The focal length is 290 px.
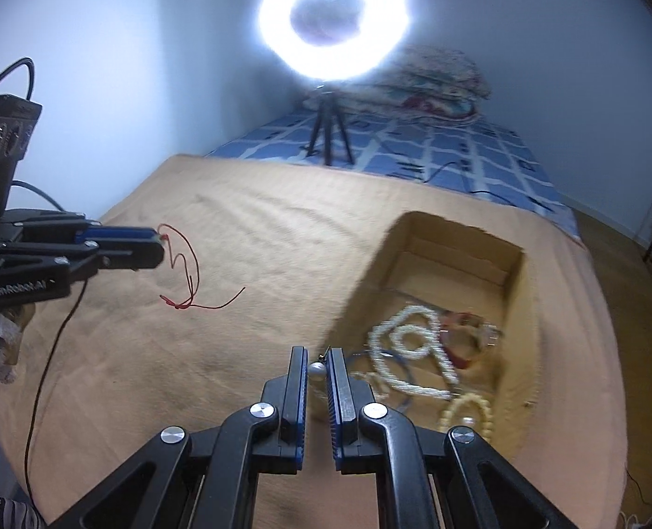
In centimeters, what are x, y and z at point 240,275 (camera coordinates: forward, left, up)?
(35.3, 10.8, -1.3)

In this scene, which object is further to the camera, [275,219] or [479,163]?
[479,163]

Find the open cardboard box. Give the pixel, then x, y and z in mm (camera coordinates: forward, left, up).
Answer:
(515, 327), at (252, -202, -64)

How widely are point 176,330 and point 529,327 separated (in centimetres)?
37.3

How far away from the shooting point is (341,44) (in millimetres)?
436

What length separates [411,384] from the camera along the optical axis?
0.23 meters

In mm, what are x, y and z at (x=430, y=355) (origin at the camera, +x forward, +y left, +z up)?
(260, -104, -88)

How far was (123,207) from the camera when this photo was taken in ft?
1.65

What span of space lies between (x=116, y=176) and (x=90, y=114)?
0.560 feet

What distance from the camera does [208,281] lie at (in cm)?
34.6

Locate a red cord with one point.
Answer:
[180, 306]

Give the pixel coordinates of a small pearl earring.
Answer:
(315, 368)

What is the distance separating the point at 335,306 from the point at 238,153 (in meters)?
0.59

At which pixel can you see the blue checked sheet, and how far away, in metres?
(427, 150), 0.746 metres

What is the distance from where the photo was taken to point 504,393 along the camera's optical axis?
0.681 feet

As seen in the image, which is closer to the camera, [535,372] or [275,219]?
[535,372]

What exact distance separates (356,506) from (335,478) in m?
0.03

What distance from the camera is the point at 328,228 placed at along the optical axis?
42.2 cm

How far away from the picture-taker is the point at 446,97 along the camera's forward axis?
867 millimetres

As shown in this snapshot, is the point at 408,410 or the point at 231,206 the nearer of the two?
the point at 408,410

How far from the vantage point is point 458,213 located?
1.495ft
